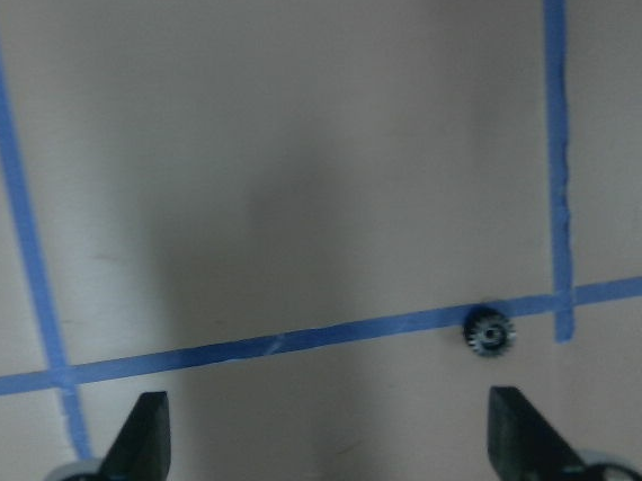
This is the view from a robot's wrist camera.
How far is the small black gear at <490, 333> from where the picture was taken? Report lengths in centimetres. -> 26.0cm.
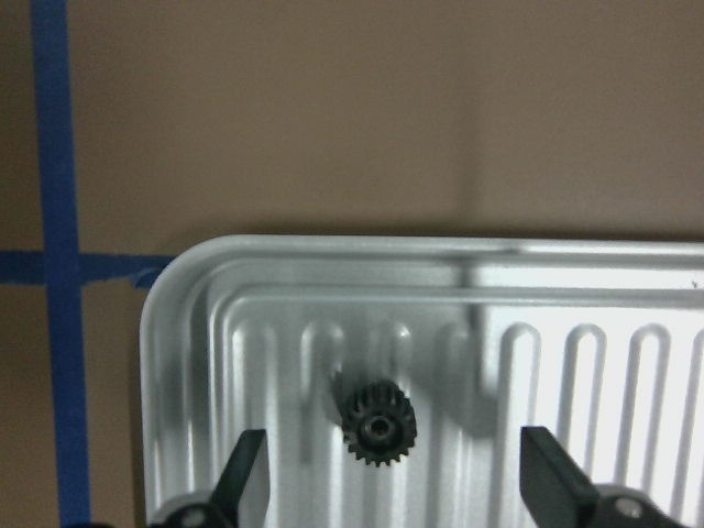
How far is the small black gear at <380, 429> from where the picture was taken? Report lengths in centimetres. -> 14.8cm.
